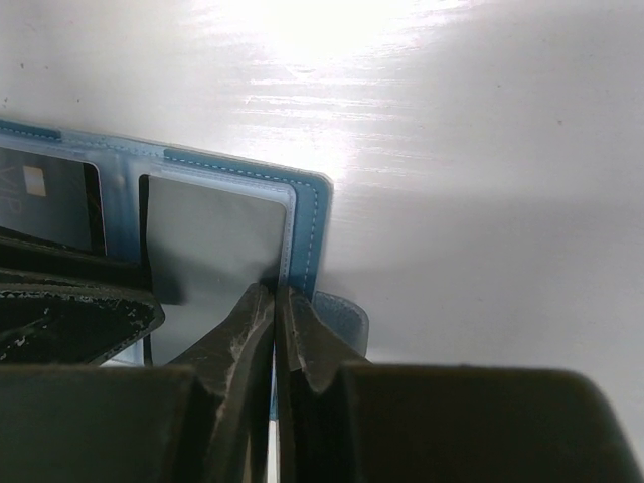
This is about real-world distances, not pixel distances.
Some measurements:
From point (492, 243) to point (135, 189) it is 12.0 cm.
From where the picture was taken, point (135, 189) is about 15.1 cm away.
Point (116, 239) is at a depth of 16.1 cm.
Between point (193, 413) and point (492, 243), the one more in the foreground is point (193, 413).
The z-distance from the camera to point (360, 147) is 12.8 cm.
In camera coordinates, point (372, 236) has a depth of 13.8 cm.
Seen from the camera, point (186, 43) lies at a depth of 12.9 cm.
